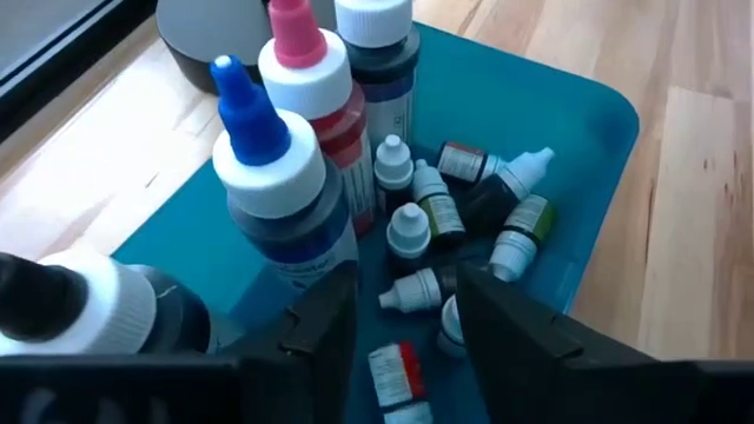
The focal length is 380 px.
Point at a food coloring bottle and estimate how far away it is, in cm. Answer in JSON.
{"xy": [278, 177], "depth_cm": 9.2}
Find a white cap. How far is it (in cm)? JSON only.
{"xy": [372, 21], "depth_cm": 12.7}
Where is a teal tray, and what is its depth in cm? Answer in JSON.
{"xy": [501, 104], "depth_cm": 16.9}
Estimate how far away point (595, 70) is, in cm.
24.3
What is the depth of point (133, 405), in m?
0.04
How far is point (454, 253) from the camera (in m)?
0.18
